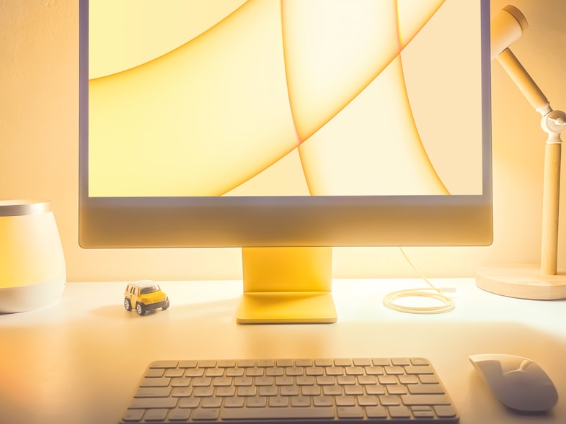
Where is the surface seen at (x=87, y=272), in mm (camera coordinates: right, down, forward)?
(-407, 126, 1091)

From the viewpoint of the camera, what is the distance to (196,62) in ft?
2.58

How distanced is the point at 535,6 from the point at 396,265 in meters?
0.61

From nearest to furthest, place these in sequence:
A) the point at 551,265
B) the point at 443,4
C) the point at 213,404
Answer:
the point at 213,404 → the point at 443,4 → the point at 551,265

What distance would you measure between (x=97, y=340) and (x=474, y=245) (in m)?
0.57

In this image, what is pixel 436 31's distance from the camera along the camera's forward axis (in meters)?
0.78

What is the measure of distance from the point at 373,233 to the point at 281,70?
0.29 m

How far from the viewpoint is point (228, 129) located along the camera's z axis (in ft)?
2.60

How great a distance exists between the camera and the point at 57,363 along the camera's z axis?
653mm

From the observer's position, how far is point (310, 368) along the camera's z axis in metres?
0.58

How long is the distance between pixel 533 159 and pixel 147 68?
79 cm

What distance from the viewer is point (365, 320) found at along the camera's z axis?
0.80 m

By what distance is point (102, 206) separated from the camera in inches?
31.5

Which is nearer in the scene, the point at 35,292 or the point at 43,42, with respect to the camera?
the point at 35,292

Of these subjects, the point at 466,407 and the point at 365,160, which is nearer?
the point at 466,407

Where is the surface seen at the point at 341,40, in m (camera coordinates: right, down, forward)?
(0.09, -0.26, 0.78)

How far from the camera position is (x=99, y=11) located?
791mm

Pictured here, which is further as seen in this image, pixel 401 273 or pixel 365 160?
pixel 401 273

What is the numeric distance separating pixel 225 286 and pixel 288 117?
398mm

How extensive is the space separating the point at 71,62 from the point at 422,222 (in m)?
0.77

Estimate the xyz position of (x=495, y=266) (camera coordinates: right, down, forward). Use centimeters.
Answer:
(43, 11, 104)

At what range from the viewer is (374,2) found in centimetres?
78

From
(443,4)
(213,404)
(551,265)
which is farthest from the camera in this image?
(551,265)
